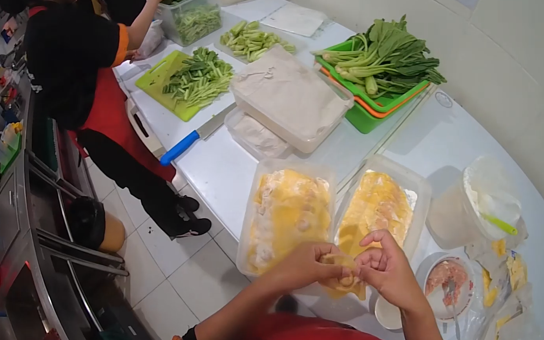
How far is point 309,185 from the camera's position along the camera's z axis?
1.558 ft

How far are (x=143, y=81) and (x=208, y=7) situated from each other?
381 millimetres

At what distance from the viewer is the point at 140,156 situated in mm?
713

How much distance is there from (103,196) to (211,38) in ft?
4.95

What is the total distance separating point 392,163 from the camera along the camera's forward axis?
526mm

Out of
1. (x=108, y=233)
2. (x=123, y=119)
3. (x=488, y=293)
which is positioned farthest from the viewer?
(x=108, y=233)

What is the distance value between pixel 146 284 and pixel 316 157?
135.3cm

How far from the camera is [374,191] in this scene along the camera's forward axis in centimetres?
50.8

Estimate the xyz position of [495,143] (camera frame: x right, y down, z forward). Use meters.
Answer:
(0.798, -0.099, 0.588)

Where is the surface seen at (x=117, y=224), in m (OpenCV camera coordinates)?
(-1.026, 0.348, 1.323)

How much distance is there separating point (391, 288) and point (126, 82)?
0.97 meters

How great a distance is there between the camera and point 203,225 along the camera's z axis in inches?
56.10

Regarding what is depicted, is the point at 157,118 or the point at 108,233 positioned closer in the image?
the point at 157,118

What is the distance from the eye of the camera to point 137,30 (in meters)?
0.53

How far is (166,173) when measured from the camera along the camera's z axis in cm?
91.9

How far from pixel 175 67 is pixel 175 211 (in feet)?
2.86

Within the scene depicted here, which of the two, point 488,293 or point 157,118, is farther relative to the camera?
point 157,118

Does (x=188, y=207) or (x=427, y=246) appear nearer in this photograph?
(x=427, y=246)

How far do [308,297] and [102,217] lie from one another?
1309 millimetres

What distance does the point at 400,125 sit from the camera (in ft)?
2.04

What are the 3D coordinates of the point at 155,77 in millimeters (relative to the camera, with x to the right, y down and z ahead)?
(-410, -318, 726)

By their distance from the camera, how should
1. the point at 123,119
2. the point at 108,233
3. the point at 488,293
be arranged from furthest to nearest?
1. the point at 108,233
2. the point at 123,119
3. the point at 488,293

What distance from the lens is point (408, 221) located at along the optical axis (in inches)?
18.99
